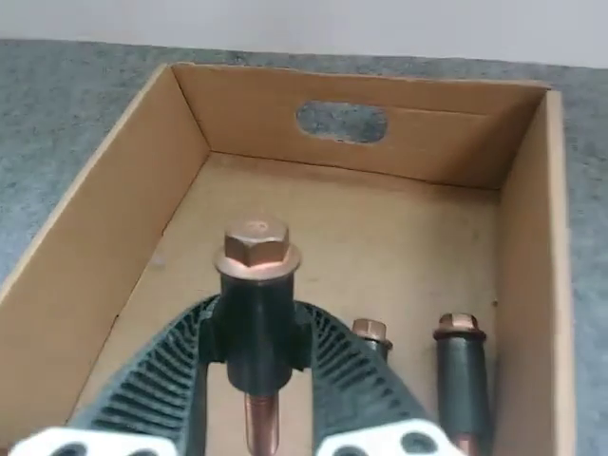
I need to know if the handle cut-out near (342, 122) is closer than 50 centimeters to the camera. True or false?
true
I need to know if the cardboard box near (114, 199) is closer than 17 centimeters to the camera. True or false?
false
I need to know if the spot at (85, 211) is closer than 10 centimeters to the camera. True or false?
false
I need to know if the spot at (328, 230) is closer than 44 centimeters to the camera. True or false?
true
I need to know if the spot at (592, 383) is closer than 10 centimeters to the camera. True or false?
false
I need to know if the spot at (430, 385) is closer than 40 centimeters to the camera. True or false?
true
